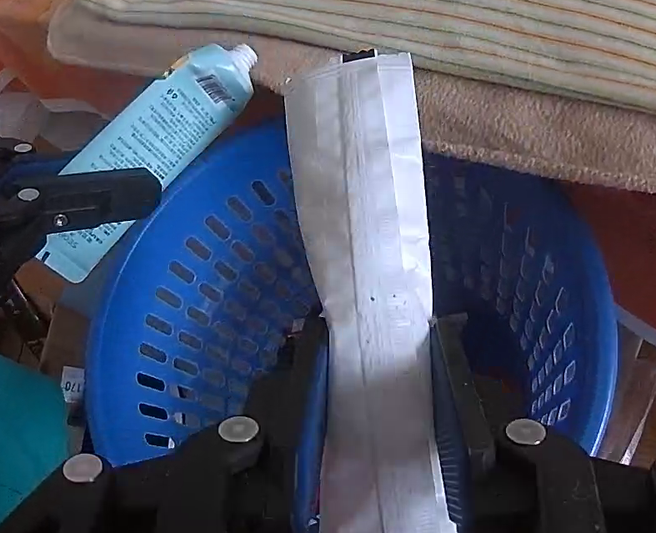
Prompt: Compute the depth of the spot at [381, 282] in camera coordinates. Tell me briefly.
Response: Somewhere near 0.12 m.

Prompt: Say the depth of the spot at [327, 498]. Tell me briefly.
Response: About 0.10 m from the camera.

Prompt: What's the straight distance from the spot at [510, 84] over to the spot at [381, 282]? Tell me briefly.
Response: Approximately 0.09 m.

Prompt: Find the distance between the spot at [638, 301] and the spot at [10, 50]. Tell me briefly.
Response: Straight line: 0.65 m.

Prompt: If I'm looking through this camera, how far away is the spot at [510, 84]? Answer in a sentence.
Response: Its depth is about 0.16 m.

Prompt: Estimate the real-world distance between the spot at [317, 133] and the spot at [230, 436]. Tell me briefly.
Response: Around 0.08 m.

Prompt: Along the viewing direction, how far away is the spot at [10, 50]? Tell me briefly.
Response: Approximately 0.48 m.

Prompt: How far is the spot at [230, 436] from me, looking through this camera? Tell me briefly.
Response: 0.08 m from the camera.

